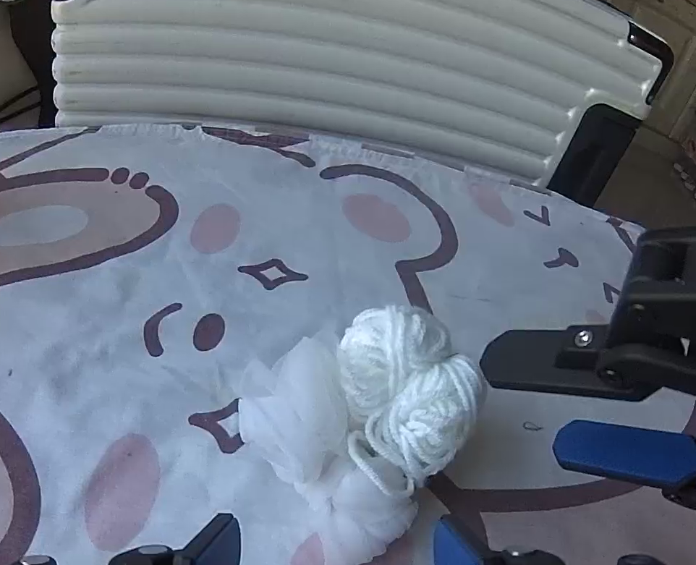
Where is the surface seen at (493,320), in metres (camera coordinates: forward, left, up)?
(0.311, -0.085, -0.020)

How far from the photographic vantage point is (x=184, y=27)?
1.145 ft

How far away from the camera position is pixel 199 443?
209mm

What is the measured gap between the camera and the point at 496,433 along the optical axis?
0.247m

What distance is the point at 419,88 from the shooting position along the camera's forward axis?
39.6 cm

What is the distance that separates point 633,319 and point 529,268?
0.900 ft

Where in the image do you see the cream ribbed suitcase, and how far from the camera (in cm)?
(340, 54), 37.5 cm

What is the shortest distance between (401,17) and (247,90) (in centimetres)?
12.5

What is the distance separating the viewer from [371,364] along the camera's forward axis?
0.190m

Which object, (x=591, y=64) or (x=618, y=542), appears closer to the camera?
(x=618, y=542)

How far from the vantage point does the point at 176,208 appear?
0.327m

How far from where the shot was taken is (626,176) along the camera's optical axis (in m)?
1.106

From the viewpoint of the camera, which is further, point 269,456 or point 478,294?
point 478,294

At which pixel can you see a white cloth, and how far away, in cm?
(51, 307), 24.8 cm

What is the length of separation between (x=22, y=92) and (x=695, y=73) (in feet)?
4.849

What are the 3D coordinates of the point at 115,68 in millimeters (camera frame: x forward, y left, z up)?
(362, 171, 171)

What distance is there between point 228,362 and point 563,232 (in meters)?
0.292

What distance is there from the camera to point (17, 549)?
157 mm

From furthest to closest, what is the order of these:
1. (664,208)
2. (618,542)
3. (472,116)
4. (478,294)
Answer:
(664,208)
(472,116)
(478,294)
(618,542)
